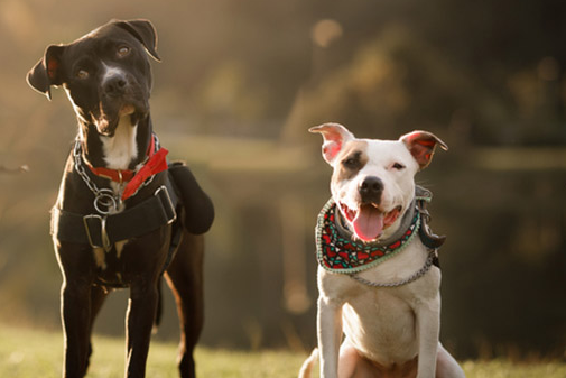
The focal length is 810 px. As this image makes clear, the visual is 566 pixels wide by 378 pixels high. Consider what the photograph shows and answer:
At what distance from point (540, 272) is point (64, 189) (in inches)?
741

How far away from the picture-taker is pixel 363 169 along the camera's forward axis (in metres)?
4.67

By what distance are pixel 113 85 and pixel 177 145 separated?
49185 mm

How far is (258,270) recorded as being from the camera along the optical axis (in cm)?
2270

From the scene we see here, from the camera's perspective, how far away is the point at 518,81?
69.8 m

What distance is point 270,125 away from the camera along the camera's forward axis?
77.1 meters

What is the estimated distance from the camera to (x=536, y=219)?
103ft

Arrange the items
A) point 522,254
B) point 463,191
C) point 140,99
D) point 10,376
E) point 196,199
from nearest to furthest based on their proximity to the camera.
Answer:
point 140,99 → point 196,199 → point 10,376 → point 522,254 → point 463,191

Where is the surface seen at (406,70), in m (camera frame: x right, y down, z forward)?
(5.96, -5.77, 39.99)

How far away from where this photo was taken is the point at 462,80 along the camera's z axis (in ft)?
144

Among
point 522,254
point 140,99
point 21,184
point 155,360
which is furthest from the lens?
point 21,184

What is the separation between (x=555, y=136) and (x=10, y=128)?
48.8 metres

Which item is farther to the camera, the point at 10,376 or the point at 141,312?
the point at 10,376

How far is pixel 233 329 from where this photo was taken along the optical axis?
16.6 m

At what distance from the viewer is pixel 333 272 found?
16.0 feet

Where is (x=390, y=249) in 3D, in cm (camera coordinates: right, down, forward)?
(62, 35, 481)

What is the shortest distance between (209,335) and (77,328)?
11.3 meters

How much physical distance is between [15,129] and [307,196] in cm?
2694

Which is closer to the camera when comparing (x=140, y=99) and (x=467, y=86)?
(x=140, y=99)

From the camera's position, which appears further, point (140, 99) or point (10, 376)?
point (10, 376)

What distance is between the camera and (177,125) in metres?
76.9

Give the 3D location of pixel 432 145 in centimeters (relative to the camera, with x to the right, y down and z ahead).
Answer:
(90, -27, 501)

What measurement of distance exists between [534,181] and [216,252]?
21.7 meters
